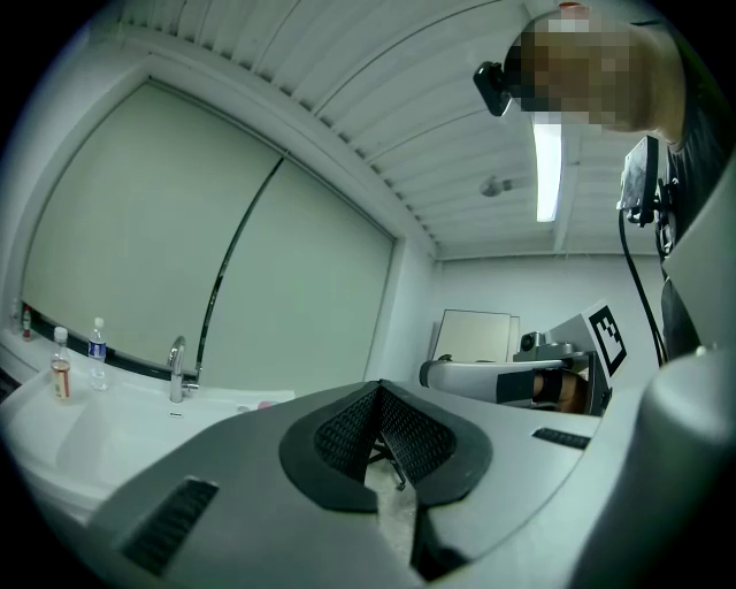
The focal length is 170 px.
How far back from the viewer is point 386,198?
202.0 cm

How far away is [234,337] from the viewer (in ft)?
3.777

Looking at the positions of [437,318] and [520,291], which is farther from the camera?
[437,318]

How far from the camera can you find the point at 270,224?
4.384 feet

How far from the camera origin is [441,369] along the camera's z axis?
101 millimetres

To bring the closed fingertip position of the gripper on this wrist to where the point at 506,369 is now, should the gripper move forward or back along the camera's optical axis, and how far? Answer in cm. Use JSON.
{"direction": "back", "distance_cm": 2.4}

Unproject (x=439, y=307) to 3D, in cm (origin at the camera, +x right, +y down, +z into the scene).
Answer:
(114.8, 22.3, 288.7)

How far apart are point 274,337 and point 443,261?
117.20 inches

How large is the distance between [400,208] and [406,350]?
208.3 centimetres

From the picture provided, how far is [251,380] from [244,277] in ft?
2.859

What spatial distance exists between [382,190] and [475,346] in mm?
2321

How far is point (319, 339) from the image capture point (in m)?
1.719

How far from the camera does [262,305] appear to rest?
132.3cm

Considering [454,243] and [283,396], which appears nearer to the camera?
[283,396]

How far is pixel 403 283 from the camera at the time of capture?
2.454 meters

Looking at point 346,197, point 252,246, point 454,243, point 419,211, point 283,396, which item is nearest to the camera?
point 283,396

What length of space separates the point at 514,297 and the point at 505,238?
0.912m

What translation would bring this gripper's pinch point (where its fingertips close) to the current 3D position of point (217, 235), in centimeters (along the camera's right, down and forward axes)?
(-121.7, -51.8, 93.9)

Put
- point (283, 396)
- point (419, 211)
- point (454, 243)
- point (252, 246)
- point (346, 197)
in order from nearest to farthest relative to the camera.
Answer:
point (283, 396)
point (252, 246)
point (346, 197)
point (419, 211)
point (454, 243)

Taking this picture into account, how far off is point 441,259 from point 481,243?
0.751 metres

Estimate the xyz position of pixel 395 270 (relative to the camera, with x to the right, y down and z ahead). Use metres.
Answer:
(0.311, -0.343, 2.458)

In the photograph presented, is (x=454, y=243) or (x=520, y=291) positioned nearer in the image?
(x=520, y=291)

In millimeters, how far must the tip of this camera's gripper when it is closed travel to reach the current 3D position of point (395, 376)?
2608

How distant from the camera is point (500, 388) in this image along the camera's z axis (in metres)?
0.082

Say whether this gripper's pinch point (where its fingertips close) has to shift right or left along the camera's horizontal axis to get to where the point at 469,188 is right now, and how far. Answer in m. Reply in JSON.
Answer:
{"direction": "right", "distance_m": 1.106}

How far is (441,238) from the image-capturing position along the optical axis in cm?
280.9

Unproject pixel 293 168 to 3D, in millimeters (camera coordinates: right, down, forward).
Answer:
(-793, -1263, 1423)
